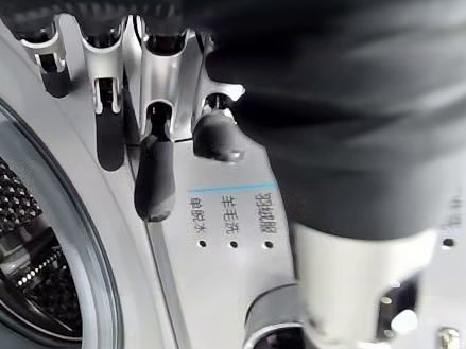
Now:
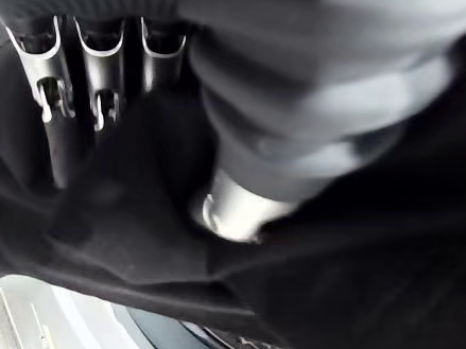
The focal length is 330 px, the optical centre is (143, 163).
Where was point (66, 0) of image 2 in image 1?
on the gripper
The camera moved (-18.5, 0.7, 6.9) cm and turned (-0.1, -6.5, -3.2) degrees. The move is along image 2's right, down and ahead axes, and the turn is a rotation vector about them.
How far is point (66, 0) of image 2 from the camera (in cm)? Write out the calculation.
Match in image 1: it moves with the camera, so can't triangulate
Depth by eye ≈ 7.4 cm
